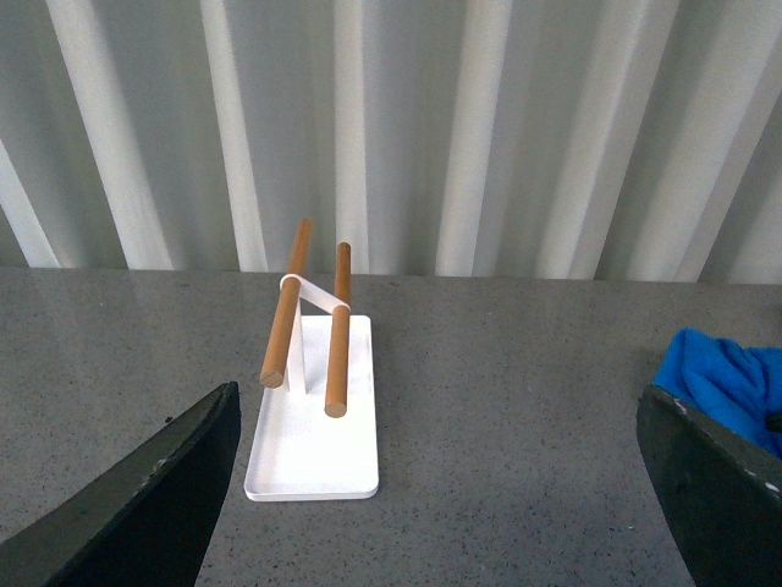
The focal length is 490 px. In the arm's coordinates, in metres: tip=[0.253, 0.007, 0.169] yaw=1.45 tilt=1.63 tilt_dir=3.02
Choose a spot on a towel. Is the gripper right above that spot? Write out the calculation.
Towel: at (731, 382)
Where the gripper would land: below the image
Gap right in the image ≈ 0.303 m
Gap up in the image ≈ 0.269 m
Image right, in the arm's axes = (cos(yaw), sin(yaw)) = (cos(1.45), sin(1.45)) = (0.121, 0.993)
Image up, in the arm's axes = (-sin(yaw), cos(yaw)) = (-0.993, 0.121)
Move = gap right * image right + gap up * image up = 0.303 * (0.121, 0.993) + 0.269 * (-0.993, 0.121) = (-0.230, 0.333) m
Goal = tip + move = (0.253, 0.007) + (-0.230, 0.333) = (0.023, 0.340) m
Distance to move = sqrt((-0.230)^2 + 0.333^2) = 0.405 m
Lined up (within 0.02 m)? 0.405 >= 0.02, so no
